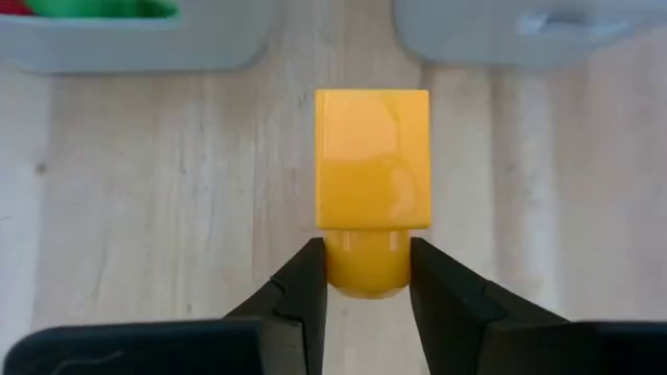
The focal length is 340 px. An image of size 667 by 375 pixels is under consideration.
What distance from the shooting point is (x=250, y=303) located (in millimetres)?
66

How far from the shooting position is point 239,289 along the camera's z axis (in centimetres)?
16.2

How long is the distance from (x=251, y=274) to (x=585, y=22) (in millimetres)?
195

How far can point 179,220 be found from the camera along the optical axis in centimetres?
15.9

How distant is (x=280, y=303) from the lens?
65mm

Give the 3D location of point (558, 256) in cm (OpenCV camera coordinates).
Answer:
(13.7, 4.0, 20.6)

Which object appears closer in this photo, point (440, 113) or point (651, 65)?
point (440, 113)

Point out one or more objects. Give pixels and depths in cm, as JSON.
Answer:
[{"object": "yellow brick", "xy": [372, 166], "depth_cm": 8.9}]

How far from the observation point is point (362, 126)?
0.292 ft

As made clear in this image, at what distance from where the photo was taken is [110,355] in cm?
3.6

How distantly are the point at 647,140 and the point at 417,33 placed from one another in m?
0.186

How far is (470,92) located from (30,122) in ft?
0.735

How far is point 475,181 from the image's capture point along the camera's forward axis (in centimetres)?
19.7

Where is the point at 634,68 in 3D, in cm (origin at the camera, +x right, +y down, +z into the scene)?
(20.8, -8.6, 23.4)

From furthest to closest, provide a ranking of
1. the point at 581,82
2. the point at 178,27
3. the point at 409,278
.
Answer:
the point at 581,82 → the point at 178,27 → the point at 409,278

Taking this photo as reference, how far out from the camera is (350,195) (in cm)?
8.9

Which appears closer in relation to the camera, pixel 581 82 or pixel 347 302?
pixel 347 302

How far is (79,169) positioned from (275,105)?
94mm
